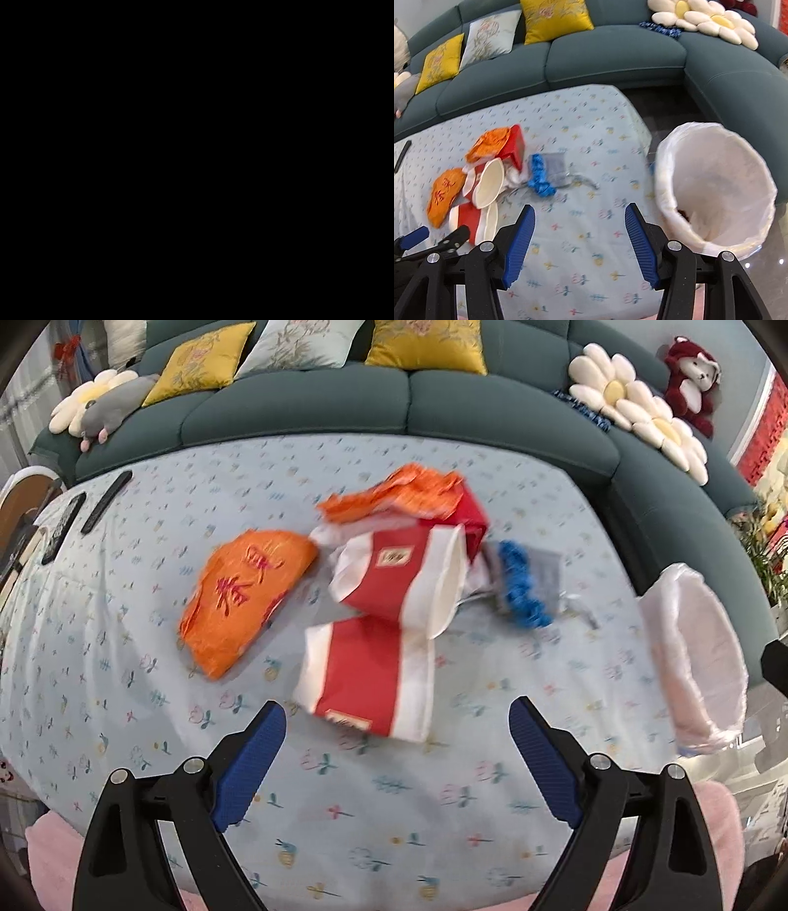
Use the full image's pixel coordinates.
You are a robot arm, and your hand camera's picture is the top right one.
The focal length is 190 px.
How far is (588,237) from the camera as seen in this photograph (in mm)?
275

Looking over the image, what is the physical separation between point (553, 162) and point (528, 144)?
0.11 m

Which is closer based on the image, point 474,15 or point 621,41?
point 621,41

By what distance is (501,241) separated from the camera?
8.2 centimetres

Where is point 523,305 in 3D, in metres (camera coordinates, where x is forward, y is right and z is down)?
(0.212, -0.096, 0.216)

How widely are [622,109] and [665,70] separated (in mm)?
571

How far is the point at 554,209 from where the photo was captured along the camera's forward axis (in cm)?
31.0

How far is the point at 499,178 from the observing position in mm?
298

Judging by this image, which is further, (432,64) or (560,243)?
(432,64)

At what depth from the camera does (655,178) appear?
0.29m

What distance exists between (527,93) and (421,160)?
0.59 m

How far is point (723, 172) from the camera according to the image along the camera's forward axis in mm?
384

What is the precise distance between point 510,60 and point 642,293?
3.625ft

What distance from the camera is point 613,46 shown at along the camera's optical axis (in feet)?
2.63

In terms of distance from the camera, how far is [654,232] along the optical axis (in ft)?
0.30

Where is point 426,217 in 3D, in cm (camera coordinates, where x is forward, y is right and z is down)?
(31.5, -38.2, 13.5)

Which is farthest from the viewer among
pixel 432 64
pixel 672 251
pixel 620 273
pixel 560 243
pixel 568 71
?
pixel 432 64
